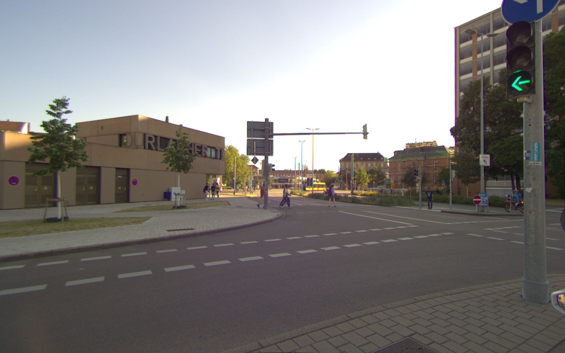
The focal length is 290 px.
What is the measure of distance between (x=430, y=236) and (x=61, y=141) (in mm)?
15762

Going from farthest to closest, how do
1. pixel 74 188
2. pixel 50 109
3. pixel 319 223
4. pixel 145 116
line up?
pixel 145 116, pixel 74 188, pixel 50 109, pixel 319 223

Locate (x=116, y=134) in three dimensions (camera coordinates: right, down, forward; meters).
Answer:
(-15.48, -3.91, 26.75)

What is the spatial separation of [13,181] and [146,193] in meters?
9.85

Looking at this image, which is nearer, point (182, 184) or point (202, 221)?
point (202, 221)

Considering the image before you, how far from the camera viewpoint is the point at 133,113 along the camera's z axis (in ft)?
84.5

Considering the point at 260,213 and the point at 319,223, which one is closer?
the point at 319,223

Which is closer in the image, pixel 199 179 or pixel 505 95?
pixel 505 95

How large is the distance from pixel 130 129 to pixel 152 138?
2099mm

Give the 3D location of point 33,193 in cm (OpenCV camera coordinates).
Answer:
(-1648, 90, 1898)

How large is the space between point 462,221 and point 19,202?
24853 mm

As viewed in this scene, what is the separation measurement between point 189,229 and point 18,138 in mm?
16235

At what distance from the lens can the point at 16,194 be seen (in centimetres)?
1795

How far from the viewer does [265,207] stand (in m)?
19.9

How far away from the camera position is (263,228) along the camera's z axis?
10.1m

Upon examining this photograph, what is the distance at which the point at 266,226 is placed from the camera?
34.8 feet

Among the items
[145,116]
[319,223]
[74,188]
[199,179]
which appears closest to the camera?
[319,223]

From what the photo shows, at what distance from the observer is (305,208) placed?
18.9 meters

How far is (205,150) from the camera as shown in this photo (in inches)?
1347

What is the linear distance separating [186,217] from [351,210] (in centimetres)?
917

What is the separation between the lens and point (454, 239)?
8066 millimetres

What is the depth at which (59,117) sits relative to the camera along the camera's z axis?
1386cm

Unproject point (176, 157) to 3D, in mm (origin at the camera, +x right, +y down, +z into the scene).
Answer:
(-7738, -1464, 20630)
